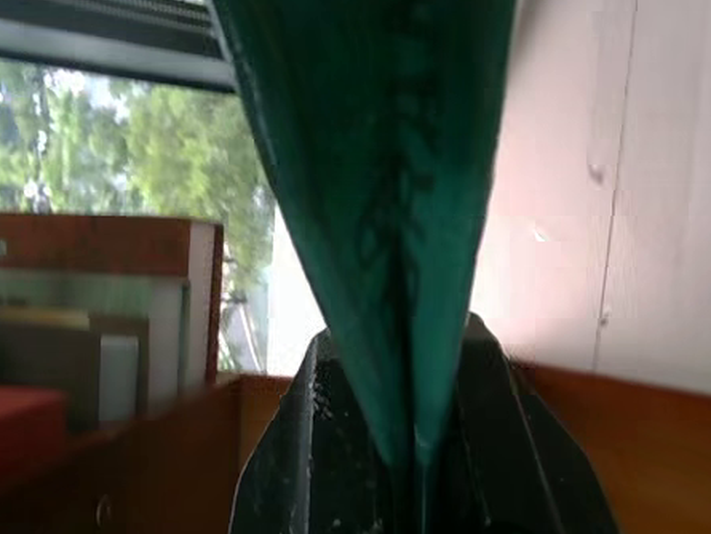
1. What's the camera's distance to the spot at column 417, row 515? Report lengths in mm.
64 mm
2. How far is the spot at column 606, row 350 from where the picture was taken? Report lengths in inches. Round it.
12 in
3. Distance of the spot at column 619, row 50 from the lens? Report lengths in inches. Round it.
12 in
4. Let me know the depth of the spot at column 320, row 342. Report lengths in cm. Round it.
7 cm
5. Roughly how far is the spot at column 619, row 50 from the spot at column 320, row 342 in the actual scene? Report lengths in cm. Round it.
29 cm
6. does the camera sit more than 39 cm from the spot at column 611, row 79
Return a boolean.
false
